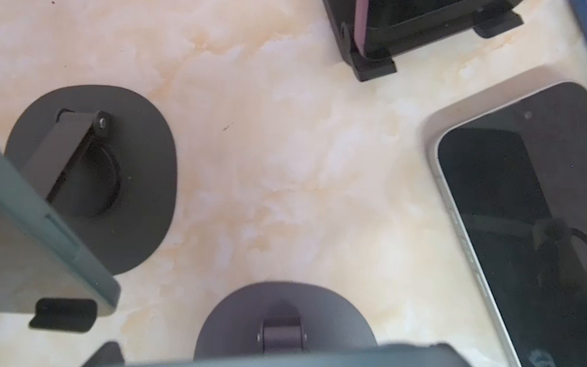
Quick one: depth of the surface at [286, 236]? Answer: 6.8 inches
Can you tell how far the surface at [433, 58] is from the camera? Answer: 6.9 inches
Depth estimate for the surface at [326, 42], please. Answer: 6.8 inches
